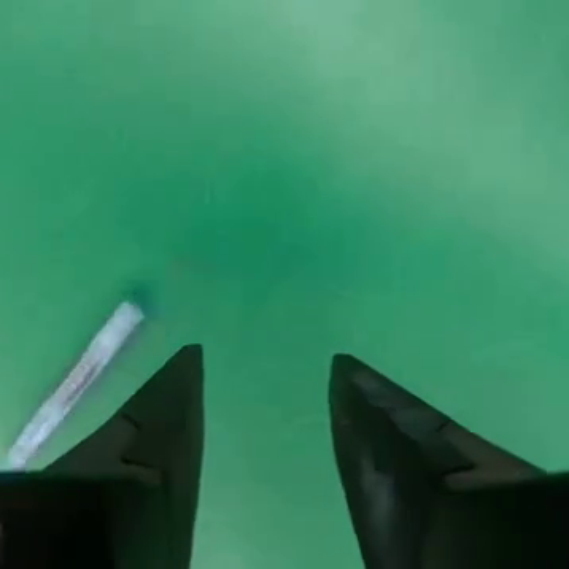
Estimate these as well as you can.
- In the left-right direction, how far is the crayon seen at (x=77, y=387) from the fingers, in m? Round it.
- 0.06 m to the left
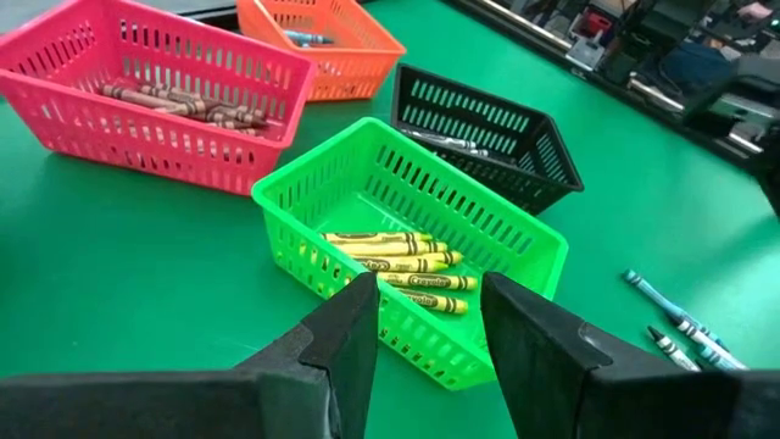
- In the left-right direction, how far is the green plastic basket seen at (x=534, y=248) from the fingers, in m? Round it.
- 0.08 m to the right
